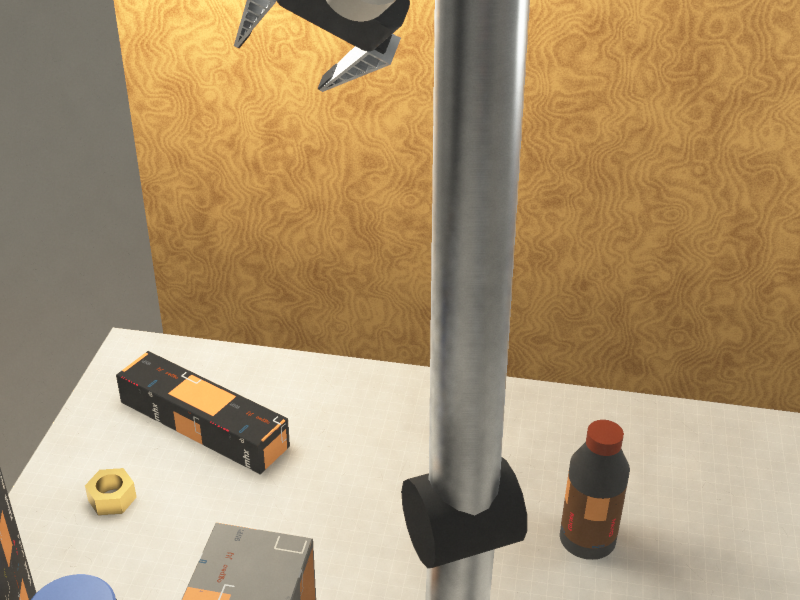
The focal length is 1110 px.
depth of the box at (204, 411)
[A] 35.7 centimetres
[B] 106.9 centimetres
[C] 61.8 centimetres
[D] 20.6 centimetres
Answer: [B] 106.9 centimetres
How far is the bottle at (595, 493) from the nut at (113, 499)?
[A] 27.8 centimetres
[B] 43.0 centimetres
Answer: [B] 43.0 centimetres
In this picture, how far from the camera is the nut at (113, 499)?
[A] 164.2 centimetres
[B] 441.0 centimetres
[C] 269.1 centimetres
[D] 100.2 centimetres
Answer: [D] 100.2 centimetres
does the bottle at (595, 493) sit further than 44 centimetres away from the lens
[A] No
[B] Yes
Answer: [B] Yes
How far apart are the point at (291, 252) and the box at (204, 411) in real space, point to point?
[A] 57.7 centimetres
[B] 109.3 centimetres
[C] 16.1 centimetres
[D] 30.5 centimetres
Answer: [D] 30.5 centimetres
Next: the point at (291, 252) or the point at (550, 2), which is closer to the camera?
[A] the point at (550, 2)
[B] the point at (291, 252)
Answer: [A] the point at (550, 2)
